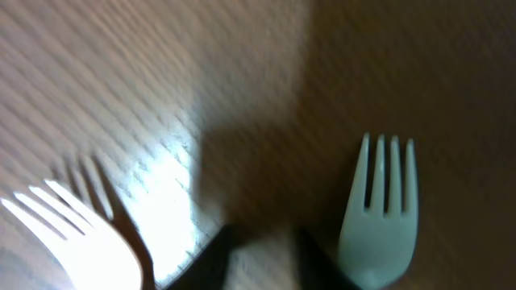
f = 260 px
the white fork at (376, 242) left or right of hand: right
